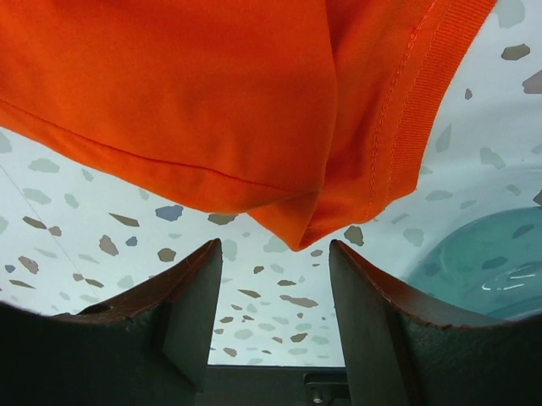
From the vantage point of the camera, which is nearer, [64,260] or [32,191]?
[32,191]

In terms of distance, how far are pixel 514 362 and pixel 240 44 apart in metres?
0.111

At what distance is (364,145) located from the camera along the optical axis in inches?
5.96

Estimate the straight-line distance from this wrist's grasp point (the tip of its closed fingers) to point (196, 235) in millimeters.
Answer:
82

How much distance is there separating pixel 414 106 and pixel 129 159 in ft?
0.404

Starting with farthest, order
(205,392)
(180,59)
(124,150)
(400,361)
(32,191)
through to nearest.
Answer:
(205,392), (32,191), (124,150), (180,59), (400,361)

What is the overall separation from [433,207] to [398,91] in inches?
3.25

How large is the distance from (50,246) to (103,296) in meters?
0.063

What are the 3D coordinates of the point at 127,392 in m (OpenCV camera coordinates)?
(-0.029, 0.035, 0.063)

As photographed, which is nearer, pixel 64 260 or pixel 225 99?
pixel 225 99

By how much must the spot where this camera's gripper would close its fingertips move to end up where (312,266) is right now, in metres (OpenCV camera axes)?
(0.026, 0.023, 0.081)

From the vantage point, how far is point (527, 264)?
220mm

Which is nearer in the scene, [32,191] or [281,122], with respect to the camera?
[281,122]

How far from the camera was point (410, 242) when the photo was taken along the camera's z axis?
0.691 ft

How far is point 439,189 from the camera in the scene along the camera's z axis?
0.594ft

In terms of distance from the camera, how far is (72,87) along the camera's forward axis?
0.124 m

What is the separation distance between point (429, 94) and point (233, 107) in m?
0.081

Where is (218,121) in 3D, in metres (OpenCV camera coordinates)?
(-0.023, -0.033, 0.127)

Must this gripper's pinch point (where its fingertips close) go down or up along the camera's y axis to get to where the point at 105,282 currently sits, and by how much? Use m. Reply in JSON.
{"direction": "down", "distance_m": 0.039}

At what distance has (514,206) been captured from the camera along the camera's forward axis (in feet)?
0.614

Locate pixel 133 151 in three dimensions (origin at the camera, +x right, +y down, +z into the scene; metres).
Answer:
(-0.061, -0.024, 0.140)

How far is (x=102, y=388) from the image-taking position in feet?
0.183

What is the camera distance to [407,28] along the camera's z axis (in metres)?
0.119

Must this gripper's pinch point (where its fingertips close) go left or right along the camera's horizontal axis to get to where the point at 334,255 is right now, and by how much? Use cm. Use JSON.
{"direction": "right", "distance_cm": 2.6}

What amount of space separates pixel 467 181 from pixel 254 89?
0.127 meters

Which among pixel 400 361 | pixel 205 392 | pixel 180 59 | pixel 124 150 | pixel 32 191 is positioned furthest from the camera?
pixel 205 392

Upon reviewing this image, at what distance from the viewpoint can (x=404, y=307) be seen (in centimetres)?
7.5
